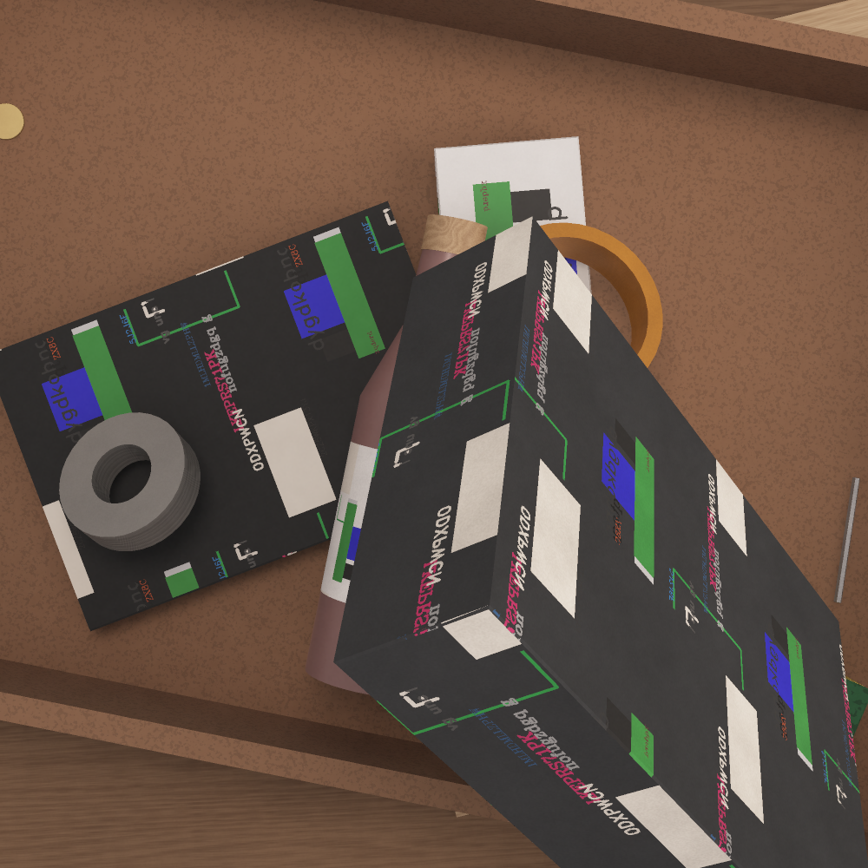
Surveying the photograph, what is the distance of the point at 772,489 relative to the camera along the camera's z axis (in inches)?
29.22

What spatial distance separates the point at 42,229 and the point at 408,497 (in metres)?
0.37

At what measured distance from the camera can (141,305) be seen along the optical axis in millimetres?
725

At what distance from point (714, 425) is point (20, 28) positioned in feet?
1.39

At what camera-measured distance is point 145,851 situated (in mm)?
747

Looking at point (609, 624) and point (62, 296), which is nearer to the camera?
point (609, 624)

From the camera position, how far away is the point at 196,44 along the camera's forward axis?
743 mm

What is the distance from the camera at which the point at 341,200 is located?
0.74 m

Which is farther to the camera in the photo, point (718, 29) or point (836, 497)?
point (836, 497)

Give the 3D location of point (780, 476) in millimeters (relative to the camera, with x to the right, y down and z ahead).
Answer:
(183, 23, 742)

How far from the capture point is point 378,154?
2.436 ft

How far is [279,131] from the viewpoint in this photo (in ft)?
2.44

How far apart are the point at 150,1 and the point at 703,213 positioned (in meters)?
0.31

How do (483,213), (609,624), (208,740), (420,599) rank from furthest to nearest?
(483,213), (208,740), (609,624), (420,599)

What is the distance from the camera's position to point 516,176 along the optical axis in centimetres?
71.7

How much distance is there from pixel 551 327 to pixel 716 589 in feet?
0.42

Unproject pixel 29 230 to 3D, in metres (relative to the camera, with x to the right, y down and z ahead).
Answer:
(-0.213, -0.108, 0.743)
